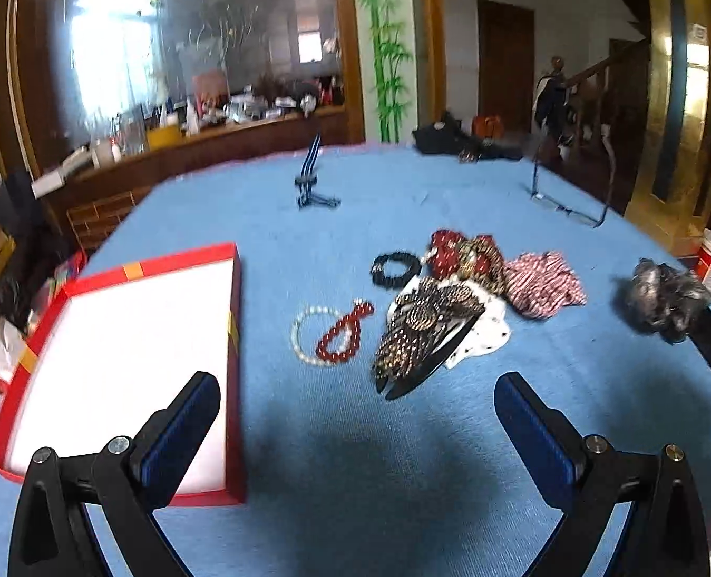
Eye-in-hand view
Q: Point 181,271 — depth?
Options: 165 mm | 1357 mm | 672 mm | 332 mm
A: 332 mm
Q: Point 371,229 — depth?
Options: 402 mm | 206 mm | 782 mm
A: 402 mm
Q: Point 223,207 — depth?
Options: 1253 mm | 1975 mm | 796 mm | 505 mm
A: 505 mm
